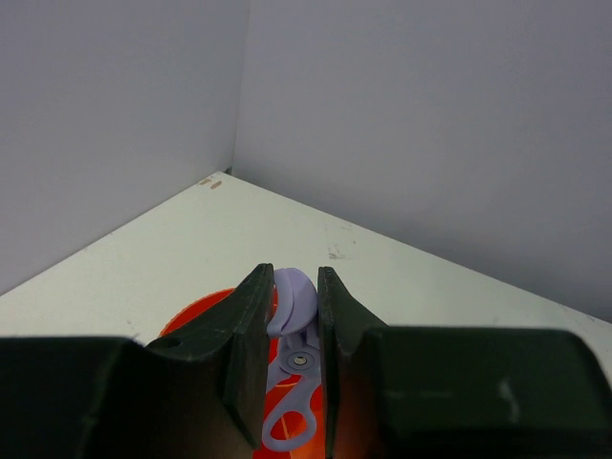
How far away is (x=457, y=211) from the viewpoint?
1.854 ft

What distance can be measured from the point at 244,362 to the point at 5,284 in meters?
0.365

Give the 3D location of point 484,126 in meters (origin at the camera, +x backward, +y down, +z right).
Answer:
(-0.504, -0.147, 0.239)

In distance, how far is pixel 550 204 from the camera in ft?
1.690

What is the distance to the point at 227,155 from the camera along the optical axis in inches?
25.41

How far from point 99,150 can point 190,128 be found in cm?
15.4

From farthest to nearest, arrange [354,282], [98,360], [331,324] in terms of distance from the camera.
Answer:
[354,282]
[331,324]
[98,360]

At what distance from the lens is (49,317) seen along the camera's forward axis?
335 mm

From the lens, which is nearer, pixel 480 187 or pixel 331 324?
pixel 331 324

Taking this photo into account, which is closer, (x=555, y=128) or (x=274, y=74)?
(x=555, y=128)

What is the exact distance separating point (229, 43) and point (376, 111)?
9.15 inches

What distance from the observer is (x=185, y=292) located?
0.397 meters

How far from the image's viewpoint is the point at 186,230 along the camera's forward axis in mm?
485

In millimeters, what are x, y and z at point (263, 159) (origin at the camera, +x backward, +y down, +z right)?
(-649, -131, -78)

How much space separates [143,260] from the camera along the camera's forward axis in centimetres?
42.2

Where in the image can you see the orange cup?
(199, 307)

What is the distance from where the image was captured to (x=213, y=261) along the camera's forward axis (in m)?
0.446

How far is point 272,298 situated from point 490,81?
478 mm
